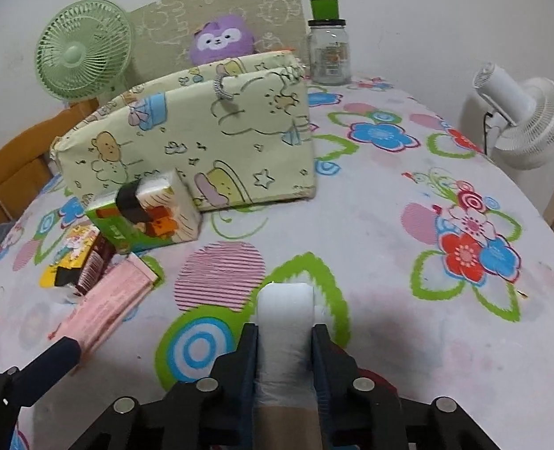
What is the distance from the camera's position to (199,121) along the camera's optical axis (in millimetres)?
156

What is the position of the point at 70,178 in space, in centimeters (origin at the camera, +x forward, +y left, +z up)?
(17.0, 16.3, 4.3)

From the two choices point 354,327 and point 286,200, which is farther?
point 286,200

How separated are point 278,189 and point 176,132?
3.16 inches

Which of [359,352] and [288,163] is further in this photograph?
[288,163]

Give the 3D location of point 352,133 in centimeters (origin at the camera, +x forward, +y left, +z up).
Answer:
(28.6, -8.2, 10.4)

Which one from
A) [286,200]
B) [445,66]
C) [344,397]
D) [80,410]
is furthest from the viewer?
[445,66]

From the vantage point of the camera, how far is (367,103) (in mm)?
374

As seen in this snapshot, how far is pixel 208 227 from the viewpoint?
0.648 feet

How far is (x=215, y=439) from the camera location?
0.057m

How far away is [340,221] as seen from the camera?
0.596 feet

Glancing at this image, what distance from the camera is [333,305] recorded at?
0.135 meters

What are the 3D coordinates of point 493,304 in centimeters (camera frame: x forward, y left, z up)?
(11.5, -12.4, -4.1)

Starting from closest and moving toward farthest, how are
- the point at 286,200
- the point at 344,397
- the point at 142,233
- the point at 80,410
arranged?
the point at 344,397, the point at 80,410, the point at 142,233, the point at 286,200

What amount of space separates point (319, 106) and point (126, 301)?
1.152ft

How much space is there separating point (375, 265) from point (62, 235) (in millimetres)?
314

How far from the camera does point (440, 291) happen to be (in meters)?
0.130

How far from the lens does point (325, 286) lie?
145 mm

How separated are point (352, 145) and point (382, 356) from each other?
212 mm

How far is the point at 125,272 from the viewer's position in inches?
6.49

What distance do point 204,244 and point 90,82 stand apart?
0.454 meters

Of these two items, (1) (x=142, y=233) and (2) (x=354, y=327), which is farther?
(1) (x=142, y=233)
